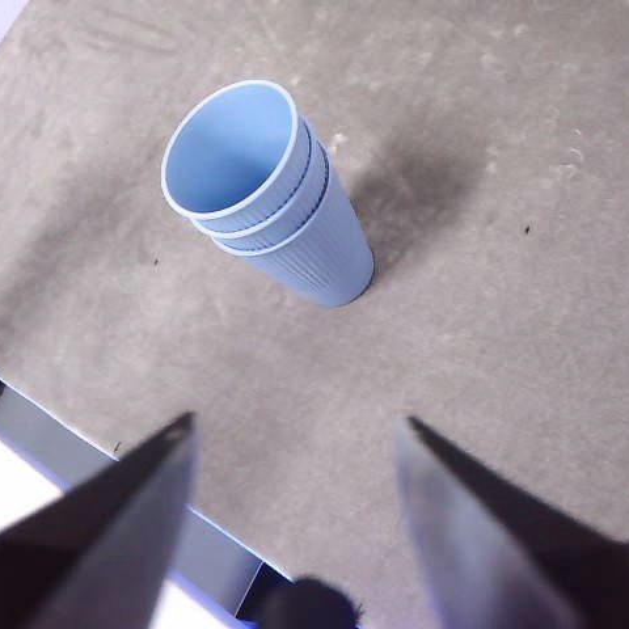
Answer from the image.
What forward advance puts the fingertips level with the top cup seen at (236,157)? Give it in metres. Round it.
~0.24 metres
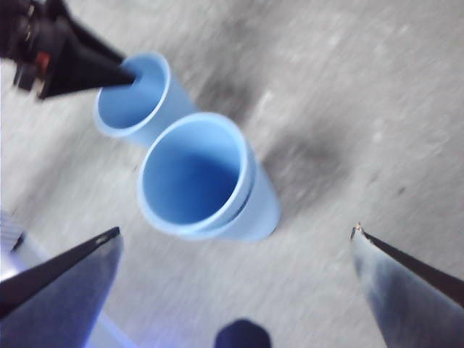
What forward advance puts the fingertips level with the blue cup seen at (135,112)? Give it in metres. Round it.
~0.24 metres
